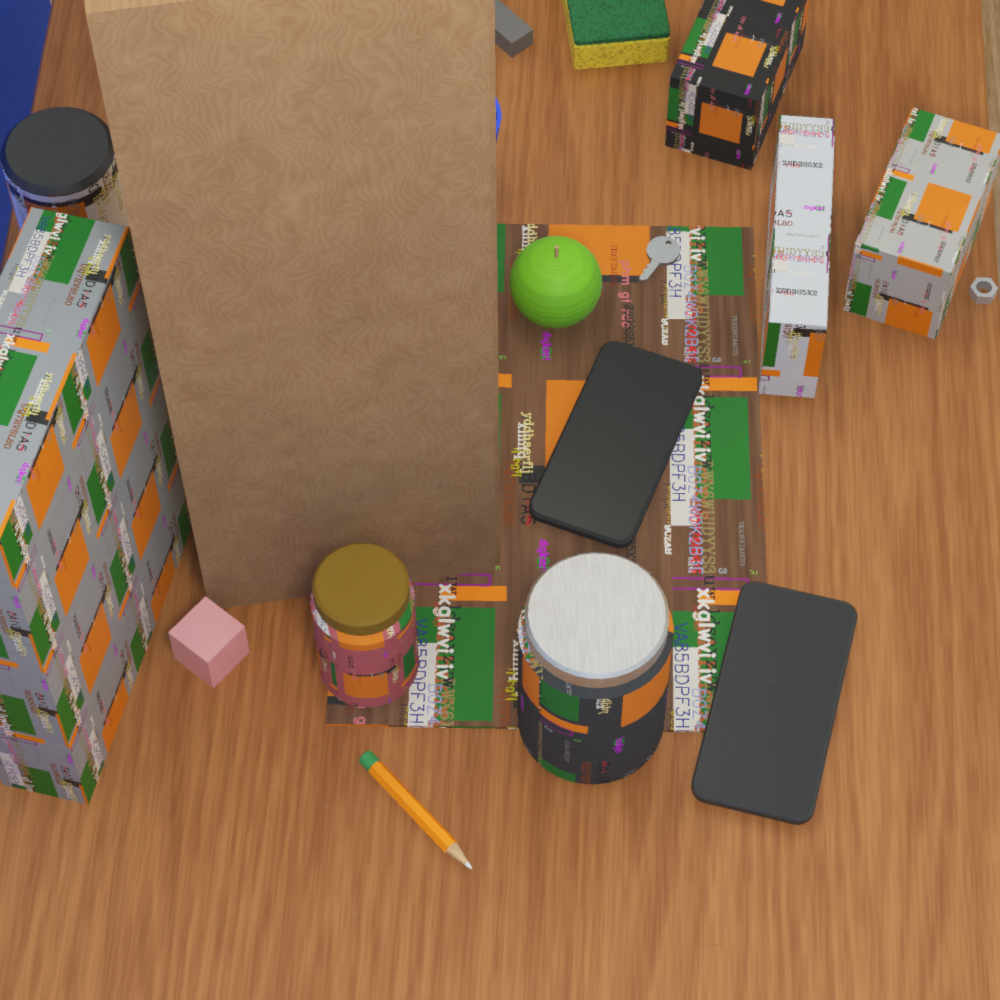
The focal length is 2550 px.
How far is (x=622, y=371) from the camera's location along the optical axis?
1672mm

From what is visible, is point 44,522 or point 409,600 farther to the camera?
point 409,600

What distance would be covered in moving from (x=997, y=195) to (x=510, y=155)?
1063 millimetres

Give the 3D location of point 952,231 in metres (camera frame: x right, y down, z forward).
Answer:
(0.293, -0.174, 1.650)

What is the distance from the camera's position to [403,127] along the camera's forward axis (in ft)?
4.034

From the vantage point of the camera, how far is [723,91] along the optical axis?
67.54 inches

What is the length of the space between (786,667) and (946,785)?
0.390ft

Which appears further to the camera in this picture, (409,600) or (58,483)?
(409,600)

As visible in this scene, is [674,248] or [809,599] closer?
[809,599]

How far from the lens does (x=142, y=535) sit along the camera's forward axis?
4.962 ft

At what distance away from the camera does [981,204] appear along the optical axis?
5.536 feet

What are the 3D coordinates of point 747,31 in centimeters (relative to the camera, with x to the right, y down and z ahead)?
(16.9, -32.0, 174.3)

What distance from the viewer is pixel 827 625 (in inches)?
61.84

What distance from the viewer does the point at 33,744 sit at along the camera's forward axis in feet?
4.806

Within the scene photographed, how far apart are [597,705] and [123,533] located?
0.955ft

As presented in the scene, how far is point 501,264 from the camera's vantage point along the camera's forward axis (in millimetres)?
1728

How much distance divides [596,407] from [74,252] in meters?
0.426
